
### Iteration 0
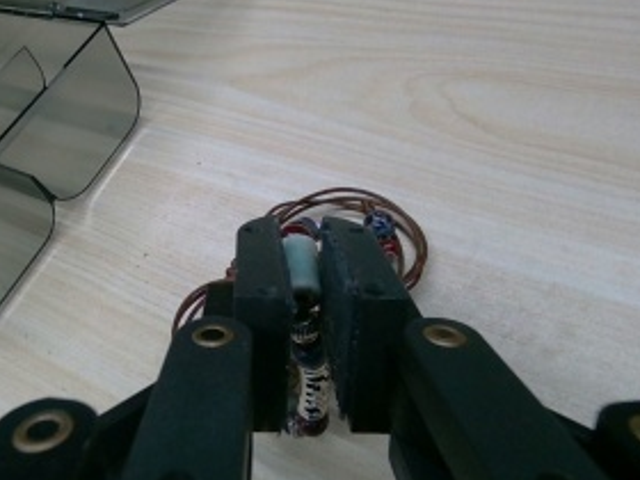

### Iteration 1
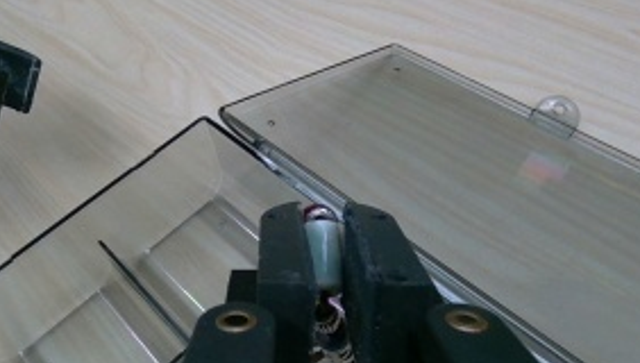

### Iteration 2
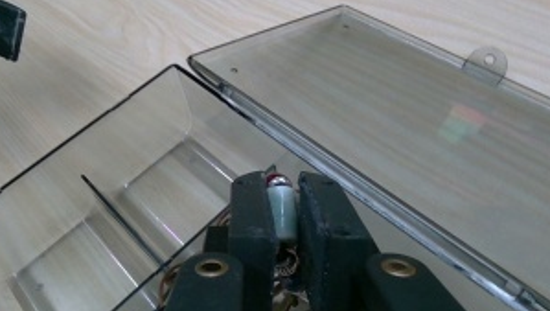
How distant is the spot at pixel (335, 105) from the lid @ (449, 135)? 57 millimeters
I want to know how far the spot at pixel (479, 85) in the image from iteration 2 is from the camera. 217 millimeters
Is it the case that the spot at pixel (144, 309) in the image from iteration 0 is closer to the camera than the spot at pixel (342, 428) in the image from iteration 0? no
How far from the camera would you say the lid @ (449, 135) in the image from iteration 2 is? 200 millimeters
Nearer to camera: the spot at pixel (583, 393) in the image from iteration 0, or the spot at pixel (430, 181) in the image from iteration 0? the spot at pixel (583, 393) in the image from iteration 0
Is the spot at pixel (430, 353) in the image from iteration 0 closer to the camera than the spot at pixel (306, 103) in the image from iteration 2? yes
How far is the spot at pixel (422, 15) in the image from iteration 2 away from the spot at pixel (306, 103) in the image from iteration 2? 98 millimeters
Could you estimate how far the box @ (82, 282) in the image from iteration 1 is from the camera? 186 millimeters
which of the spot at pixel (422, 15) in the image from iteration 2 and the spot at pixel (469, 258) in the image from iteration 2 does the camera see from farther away the spot at pixel (422, 15) in the image from iteration 2
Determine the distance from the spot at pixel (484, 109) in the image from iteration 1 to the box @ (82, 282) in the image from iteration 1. 199 millimeters
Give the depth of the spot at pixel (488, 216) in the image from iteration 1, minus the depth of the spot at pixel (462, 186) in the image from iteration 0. 41 millimeters
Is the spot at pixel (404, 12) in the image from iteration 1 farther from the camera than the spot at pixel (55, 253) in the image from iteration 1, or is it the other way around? the spot at pixel (404, 12) in the image from iteration 1
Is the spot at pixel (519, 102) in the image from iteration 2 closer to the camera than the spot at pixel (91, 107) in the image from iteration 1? yes
